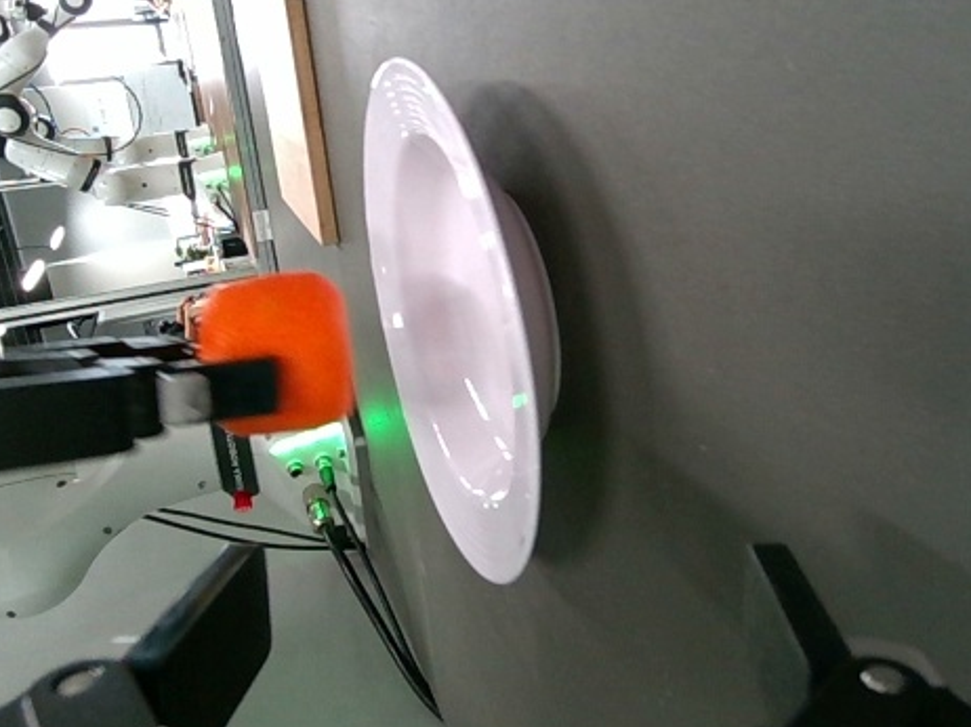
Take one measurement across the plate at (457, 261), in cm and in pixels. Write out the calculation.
Real span ~ 18.5 cm
Edge pixels: (424, 73), (513, 578)
Span in the image = sqrt((513 - 424)**2 + (578 - 73)**2) = 513 px
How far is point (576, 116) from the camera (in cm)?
25.9
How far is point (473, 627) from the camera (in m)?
0.52
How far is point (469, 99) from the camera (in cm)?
35.0
